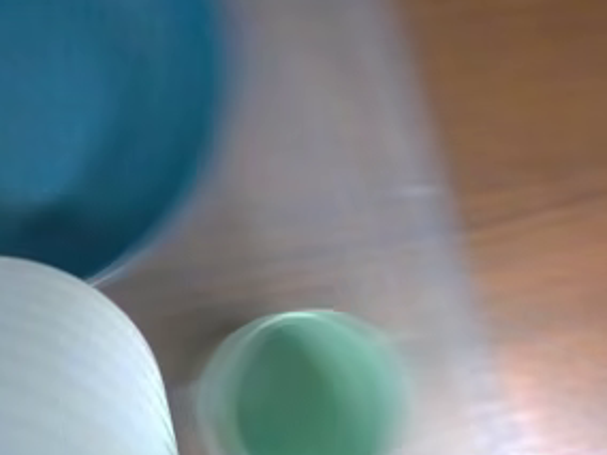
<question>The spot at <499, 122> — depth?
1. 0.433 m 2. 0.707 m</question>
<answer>1</answer>
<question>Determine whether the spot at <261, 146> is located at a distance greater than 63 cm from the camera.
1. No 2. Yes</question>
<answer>1</answer>
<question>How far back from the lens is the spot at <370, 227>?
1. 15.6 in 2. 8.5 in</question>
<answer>1</answer>
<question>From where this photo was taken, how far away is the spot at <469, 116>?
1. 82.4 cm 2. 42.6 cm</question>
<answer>2</answer>
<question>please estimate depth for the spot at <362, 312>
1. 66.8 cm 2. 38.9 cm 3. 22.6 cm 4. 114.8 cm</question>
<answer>2</answer>
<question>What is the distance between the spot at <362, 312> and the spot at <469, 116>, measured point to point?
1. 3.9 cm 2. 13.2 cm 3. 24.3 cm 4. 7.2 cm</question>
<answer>2</answer>
